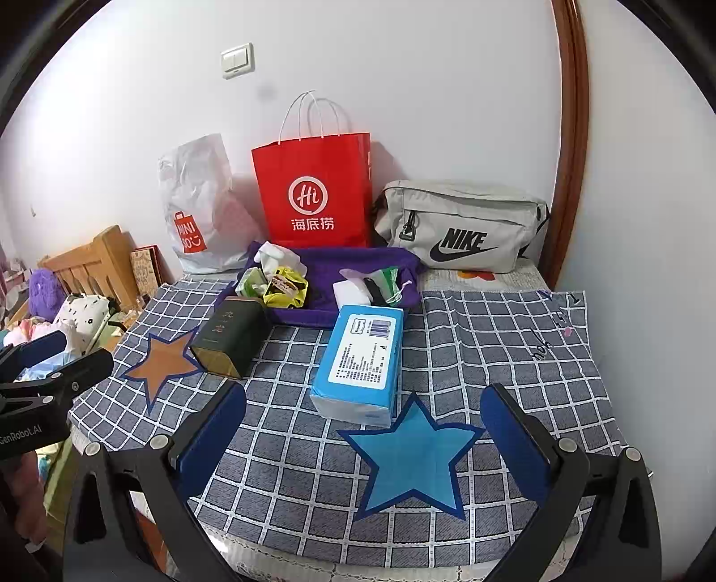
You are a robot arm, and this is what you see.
open gripper how much for the blue tissue pack located at x=354, y=387 in mm? No need to be exact. Leave out the unit. 94
Which is closest to the camera between the blue tissue pack located at x=354, y=387 and the grey Nike bag located at x=475, y=227? blue tissue pack
What's the depth to the blue star located at x=411, y=457 in mm? No need to be exact. Leave out the unit. 270
